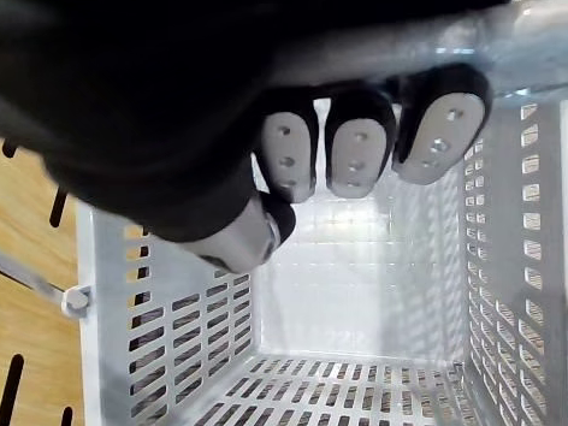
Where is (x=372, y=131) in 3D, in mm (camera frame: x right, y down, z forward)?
(19, -18, 78)

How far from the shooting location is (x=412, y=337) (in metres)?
0.343

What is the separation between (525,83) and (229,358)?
0.318 m

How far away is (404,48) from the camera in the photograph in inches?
2.63

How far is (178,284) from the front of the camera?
0.911 feet

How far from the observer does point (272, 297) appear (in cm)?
38.3

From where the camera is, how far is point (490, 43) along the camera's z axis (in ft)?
0.212

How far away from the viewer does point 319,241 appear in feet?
1.217

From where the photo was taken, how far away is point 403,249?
13.76 inches

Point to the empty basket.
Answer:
(521, 268)

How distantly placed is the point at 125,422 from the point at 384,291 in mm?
239

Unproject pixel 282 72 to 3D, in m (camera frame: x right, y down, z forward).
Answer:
(0.000, -0.028, 0.072)

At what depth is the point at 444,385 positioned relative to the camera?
29.7cm

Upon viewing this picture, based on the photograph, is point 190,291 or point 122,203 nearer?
point 122,203

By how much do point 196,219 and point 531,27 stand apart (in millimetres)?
72

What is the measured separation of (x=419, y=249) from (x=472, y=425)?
147 mm

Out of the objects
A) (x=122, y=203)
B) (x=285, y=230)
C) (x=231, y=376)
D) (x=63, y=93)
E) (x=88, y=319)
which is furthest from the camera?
(x=231, y=376)

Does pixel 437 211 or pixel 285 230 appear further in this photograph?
pixel 437 211
